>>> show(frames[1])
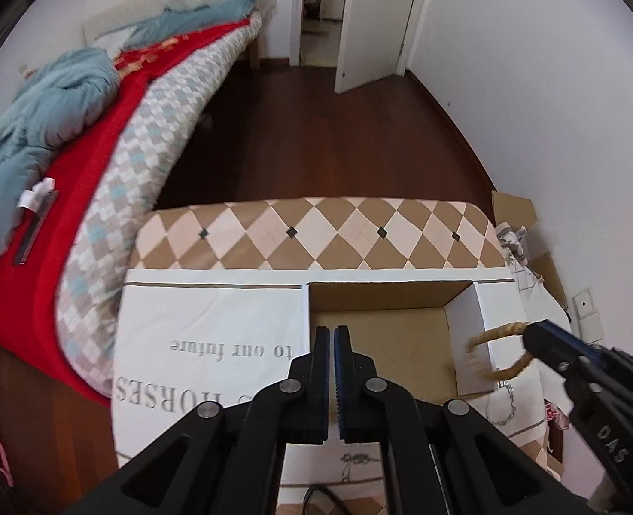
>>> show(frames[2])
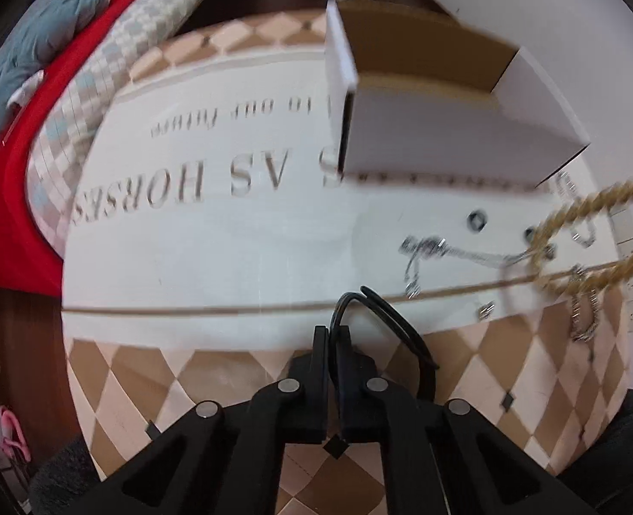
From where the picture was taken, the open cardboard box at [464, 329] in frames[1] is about 253 mm away.
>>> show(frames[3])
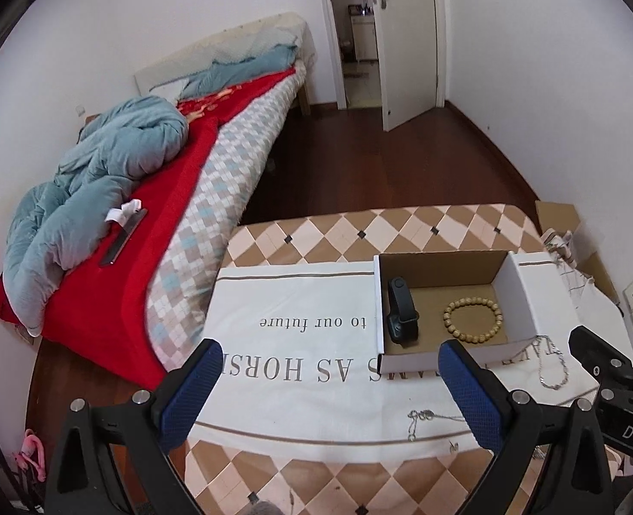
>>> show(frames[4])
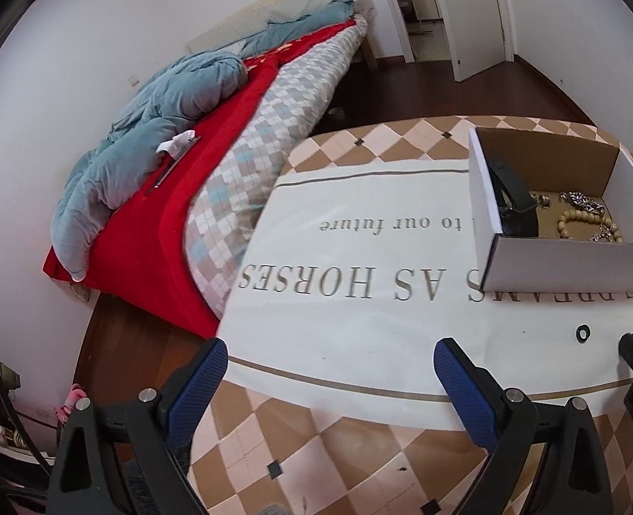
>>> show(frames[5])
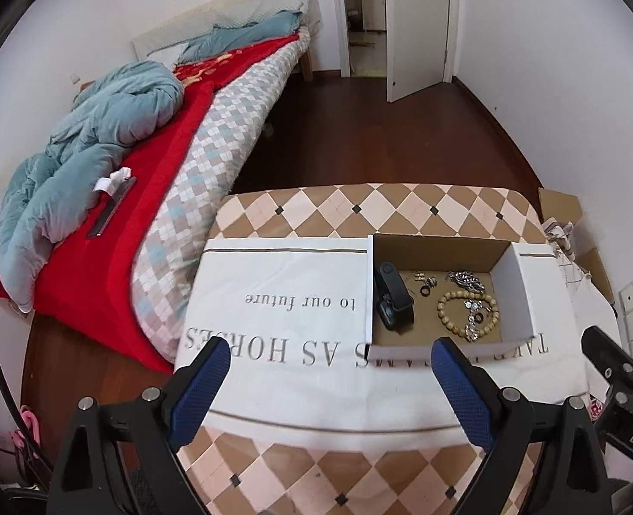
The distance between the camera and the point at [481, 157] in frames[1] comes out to 1068 mm.
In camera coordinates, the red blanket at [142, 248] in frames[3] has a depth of 422 mm.
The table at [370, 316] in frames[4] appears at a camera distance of 203 mm.
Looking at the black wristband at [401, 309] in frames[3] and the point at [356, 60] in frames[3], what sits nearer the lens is the black wristband at [401, 309] in frames[3].
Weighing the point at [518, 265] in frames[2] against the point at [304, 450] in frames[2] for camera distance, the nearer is the point at [304, 450] in frames[2].
